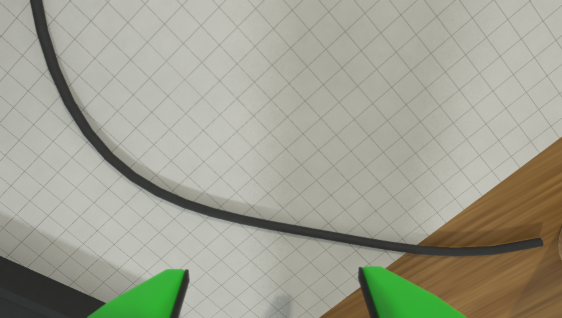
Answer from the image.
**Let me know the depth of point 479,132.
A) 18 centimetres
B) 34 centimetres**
A

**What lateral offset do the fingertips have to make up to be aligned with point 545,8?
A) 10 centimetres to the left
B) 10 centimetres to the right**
B

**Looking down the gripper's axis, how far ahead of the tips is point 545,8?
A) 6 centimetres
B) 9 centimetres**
A

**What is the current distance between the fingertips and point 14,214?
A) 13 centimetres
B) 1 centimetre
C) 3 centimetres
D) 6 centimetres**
A

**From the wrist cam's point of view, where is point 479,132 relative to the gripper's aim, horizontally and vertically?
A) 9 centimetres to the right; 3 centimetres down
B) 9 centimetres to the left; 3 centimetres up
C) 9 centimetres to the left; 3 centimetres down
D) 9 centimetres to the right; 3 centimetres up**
D

